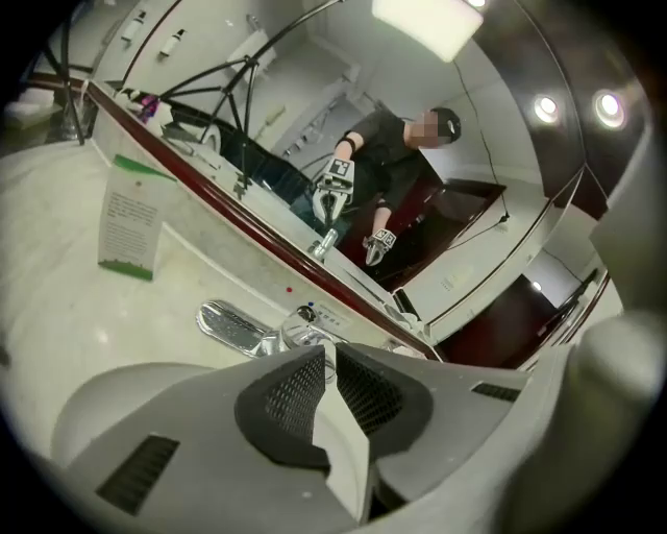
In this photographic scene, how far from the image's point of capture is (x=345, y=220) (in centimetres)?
91.8

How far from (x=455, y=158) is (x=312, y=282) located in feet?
6.037

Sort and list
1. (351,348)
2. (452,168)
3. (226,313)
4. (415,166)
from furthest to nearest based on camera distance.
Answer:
(452,168) → (415,166) → (226,313) → (351,348)

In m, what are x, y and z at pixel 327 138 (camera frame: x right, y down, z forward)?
(-0.019, -1.565, 1.652)

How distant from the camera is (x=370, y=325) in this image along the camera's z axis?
13.45 inches

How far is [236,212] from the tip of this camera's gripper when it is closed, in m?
0.226

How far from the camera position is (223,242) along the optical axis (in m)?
0.238

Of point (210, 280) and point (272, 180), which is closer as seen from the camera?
point (210, 280)

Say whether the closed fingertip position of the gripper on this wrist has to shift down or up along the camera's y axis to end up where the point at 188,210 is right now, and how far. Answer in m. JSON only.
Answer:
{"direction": "up", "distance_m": 0.145}

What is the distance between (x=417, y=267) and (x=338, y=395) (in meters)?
1.009

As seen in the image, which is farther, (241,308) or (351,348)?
(241,308)

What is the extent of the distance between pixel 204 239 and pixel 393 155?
927mm

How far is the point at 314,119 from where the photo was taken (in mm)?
1439

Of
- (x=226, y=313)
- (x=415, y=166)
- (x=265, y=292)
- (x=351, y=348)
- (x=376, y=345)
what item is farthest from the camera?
(x=415, y=166)

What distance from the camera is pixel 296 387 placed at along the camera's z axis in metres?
0.072

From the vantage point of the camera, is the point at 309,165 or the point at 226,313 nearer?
the point at 226,313

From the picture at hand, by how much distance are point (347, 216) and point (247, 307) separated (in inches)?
30.83

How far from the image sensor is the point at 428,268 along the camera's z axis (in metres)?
0.944

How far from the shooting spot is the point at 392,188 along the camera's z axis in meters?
0.801

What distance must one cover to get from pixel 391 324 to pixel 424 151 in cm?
173.6

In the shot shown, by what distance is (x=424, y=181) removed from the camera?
51.98 inches

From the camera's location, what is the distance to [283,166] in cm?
185.4

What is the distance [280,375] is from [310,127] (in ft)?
7.503

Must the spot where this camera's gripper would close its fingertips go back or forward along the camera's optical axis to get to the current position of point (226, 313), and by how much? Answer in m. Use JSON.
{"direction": "forward", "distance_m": 0.108}

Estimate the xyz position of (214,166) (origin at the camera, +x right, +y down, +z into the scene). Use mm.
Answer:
(-495, -420, 522)

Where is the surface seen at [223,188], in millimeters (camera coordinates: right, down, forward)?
(-164, -117, 203)

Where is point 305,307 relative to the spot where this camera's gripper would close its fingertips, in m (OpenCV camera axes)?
(-0.041, 0.008, 0.108)
